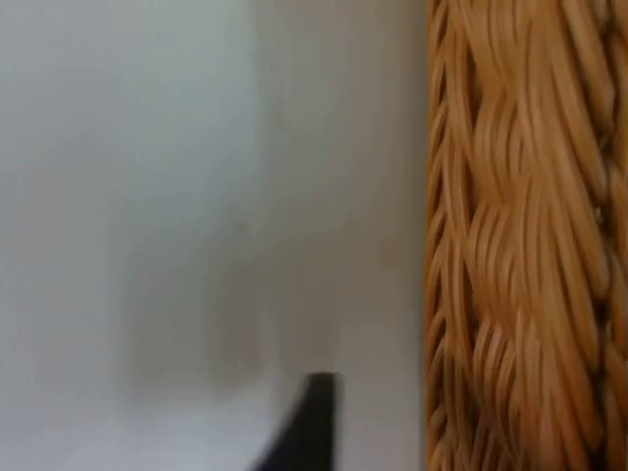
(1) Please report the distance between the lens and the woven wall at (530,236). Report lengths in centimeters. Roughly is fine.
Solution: 10 centimeters.
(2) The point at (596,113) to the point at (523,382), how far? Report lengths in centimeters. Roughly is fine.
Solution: 5 centimeters.
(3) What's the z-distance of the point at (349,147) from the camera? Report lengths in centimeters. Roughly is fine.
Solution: 15 centimeters.
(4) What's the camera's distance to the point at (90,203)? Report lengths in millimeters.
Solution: 126 millimeters.
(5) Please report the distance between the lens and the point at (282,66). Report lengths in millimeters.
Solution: 142 millimeters.
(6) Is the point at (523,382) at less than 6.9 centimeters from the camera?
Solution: No.
